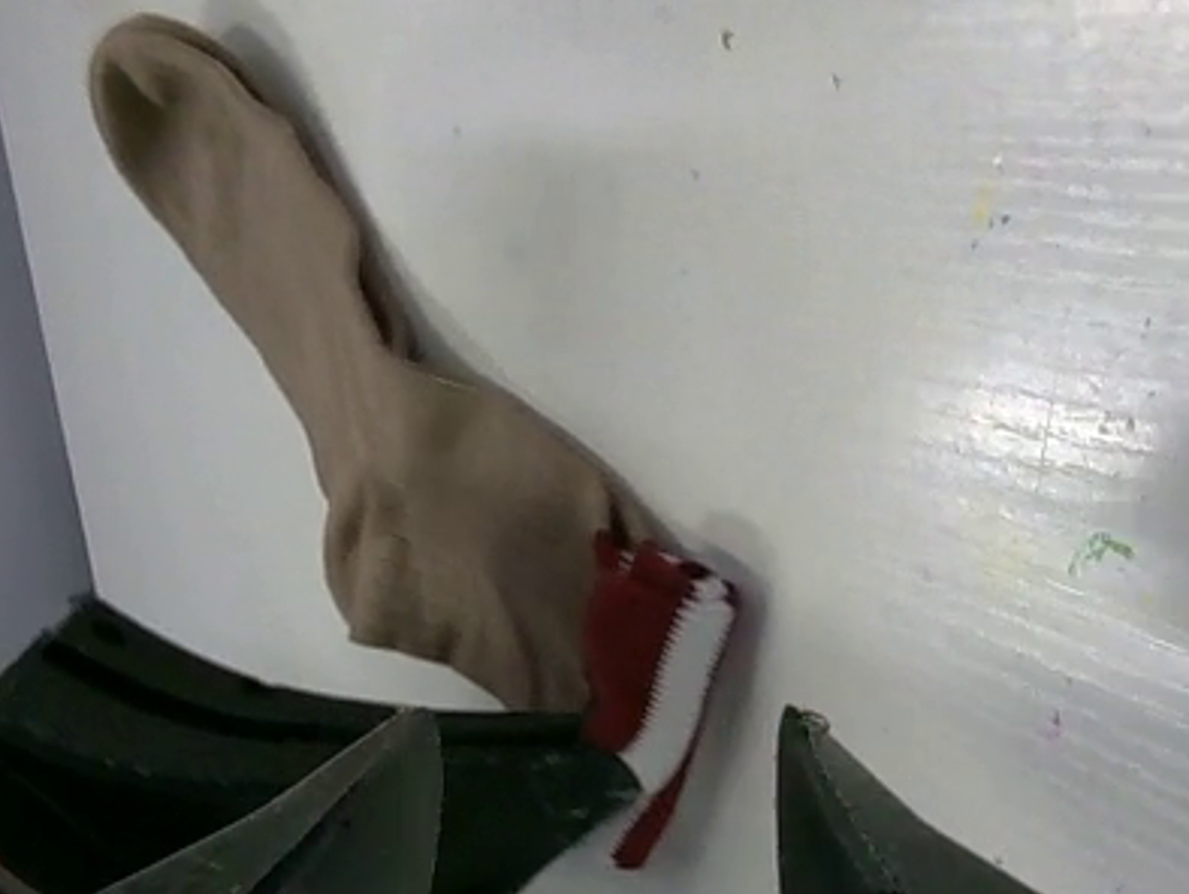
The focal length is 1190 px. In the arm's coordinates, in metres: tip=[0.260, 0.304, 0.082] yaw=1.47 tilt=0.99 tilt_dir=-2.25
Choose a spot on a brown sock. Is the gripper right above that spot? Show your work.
Brown sock: pixel (472, 511)
Spot straight below the gripper: (963, 607)
Error right in the picture ≈ -0.136 m
Error up in the picture ≈ -0.018 m (measured parallel to the ground, though from here the point appears above the landing spot)
Picture right, in the arm's axes = (cos(yaw), sin(yaw)) = (cos(1.47), sin(1.47)) = (0.101, 0.995)
Picture up, in the arm's axes = (-sin(yaw), cos(yaw)) = (-0.995, 0.101)
Move = error right × picture right + error up × picture up = -0.136 × (0.101, 0.995) + (-0.018) × (-0.995, 0.101) = (0.004, -0.137) m
New position = tip + move = (0.260, 0.304) + (0.004, -0.137) = (0.264, 0.167) m
Length of the move = √(0.004² + (-0.137)²) = 0.137 m
Lined up (within 0.02 m)? 0.137 ≥ 0.02, so no
